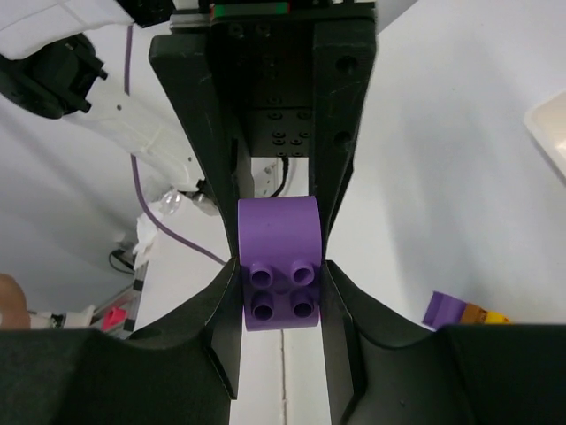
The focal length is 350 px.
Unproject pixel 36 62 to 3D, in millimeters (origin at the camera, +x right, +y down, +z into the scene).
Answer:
(-256, -156, 348)

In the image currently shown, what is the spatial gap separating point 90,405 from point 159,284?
877 mm

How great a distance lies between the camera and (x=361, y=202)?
491mm

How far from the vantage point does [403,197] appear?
44.3cm

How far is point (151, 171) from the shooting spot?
3.358 ft

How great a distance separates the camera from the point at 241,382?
0.508 m

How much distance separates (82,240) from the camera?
1.364m

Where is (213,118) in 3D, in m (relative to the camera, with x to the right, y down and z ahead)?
(-0.031, -0.041, 0.143)

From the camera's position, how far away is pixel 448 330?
39mm

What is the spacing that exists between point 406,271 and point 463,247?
0.067 meters

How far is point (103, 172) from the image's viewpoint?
109.1 cm

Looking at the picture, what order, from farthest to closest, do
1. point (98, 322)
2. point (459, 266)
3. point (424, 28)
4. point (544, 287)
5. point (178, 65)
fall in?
point (98, 322), point (424, 28), point (459, 266), point (544, 287), point (178, 65)

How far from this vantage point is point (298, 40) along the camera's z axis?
0.429ft

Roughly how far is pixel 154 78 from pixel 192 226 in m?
0.351

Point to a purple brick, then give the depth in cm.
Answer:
[279,232], 13.1 cm

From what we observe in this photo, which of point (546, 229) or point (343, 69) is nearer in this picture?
point (343, 69)

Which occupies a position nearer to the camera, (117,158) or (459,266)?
(459,266)

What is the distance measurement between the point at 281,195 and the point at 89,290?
1.456 metres
